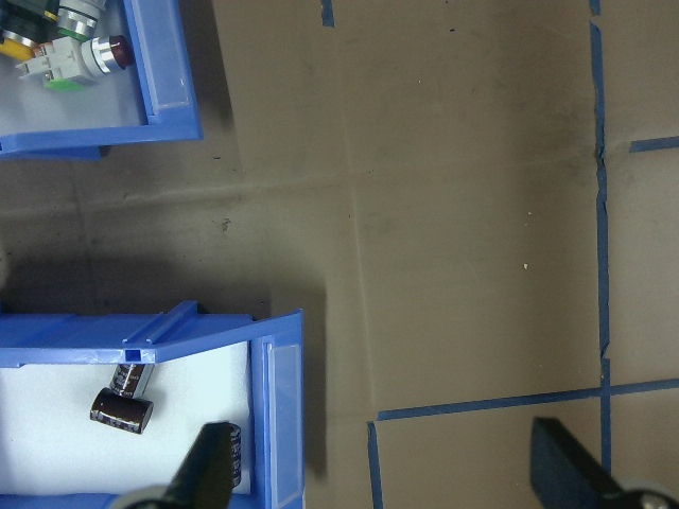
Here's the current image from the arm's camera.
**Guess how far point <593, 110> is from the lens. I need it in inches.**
17.6in

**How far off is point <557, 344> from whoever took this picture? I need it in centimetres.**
48.1cm

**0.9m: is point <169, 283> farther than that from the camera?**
no

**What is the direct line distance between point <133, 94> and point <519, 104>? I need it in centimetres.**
34.0cm

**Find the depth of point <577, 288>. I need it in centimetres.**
47.3cm

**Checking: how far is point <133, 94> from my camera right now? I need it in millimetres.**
419mm

